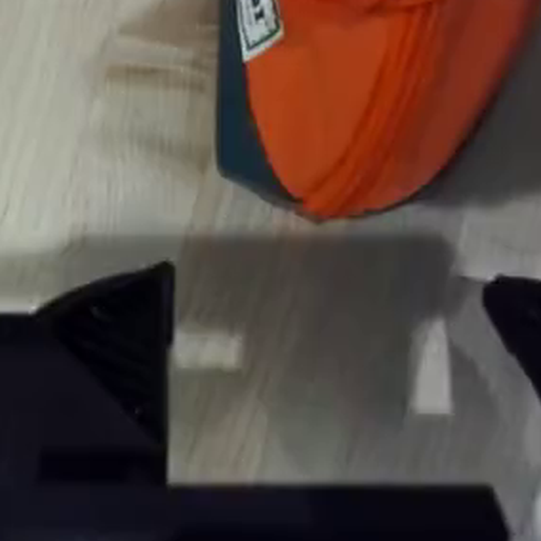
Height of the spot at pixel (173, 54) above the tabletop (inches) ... 0
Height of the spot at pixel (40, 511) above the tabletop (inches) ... 6
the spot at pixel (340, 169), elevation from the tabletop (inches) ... 2
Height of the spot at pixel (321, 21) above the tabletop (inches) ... 3
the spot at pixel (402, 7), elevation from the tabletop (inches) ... 3
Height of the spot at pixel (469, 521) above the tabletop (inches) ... 6
